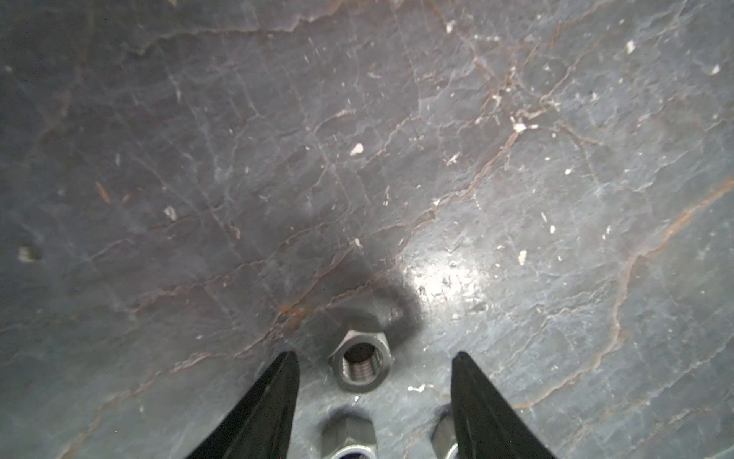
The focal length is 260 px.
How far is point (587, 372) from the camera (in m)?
0.14
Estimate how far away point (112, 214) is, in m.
0.09
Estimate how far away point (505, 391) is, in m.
0.13
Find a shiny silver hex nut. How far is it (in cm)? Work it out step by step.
Pixel: (348, 437)
Endpoints: (322, 437), (375, 437)
Apparent size = 375 - 322 = 53 px
Physical size ≈ 2.3 cm
Distance from the camera = focal length · physical size / apparent size = 260 · 2.3 / 53 = 11.3 cm
